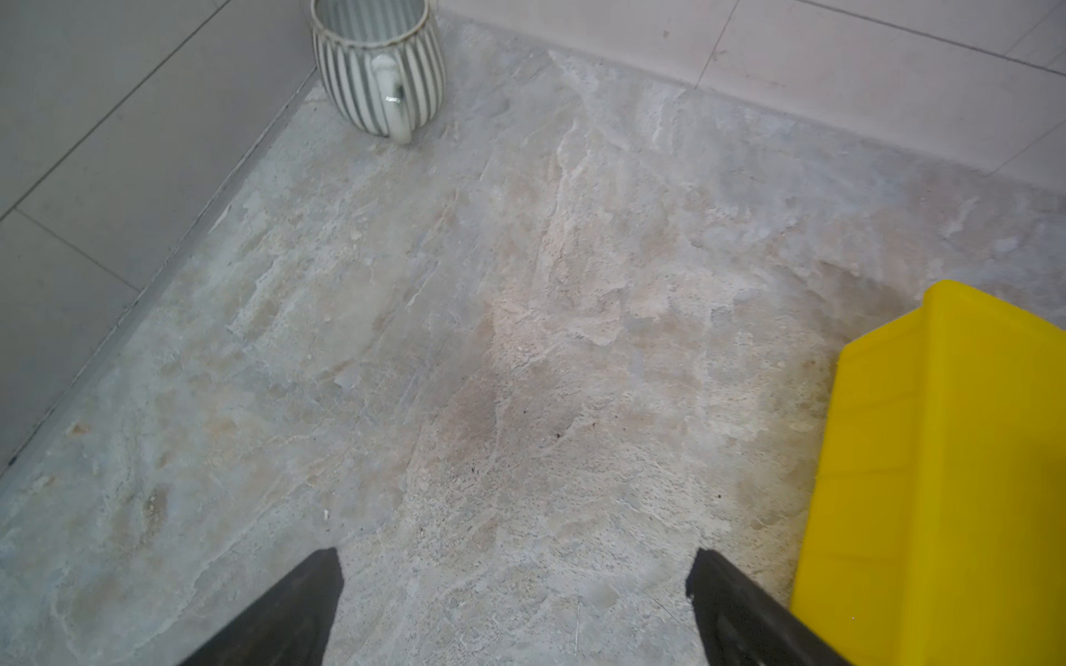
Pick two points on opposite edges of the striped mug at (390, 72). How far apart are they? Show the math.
True size ≈ 9.2 cm
Edges: (320, 72), (444, 72)
Size in pixels = 444 − 320 = 124 px
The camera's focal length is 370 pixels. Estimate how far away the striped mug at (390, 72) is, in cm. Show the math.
Depth = focal length × true size ÷ size in pixels = 370 × 9.2 ÷ 124 = 27.5 cm
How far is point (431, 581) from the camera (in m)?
0.205
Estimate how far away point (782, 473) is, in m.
0.246
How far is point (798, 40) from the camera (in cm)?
34.9
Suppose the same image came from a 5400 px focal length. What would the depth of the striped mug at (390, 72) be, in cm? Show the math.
Depth = focal length × true size ÷ size in pixels = 5400 × 9.2 ÷ 124 = 400.6 cm
